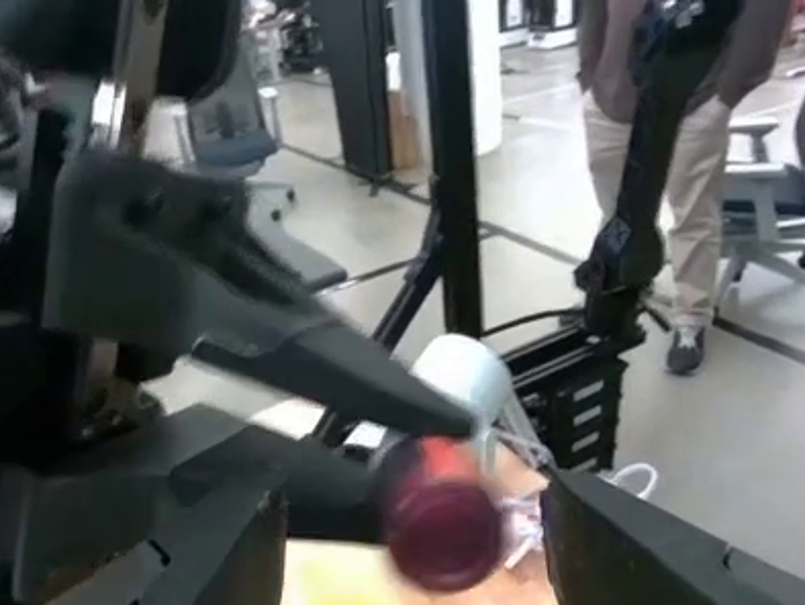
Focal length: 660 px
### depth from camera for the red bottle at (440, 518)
97 mm.

